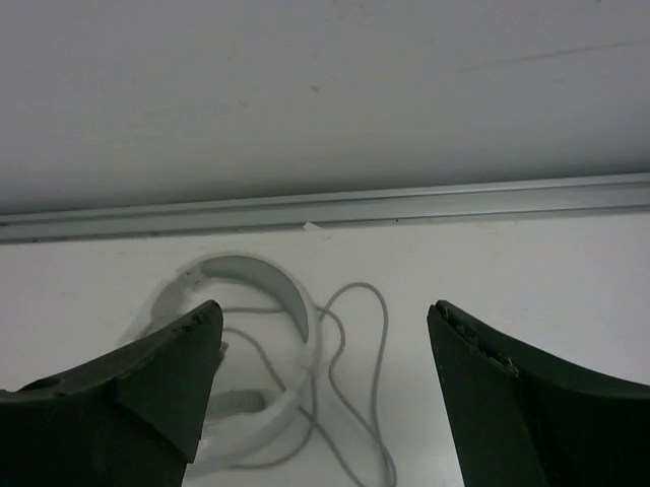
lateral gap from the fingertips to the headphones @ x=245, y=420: Left 80 mm
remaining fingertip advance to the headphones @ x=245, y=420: 53 mm
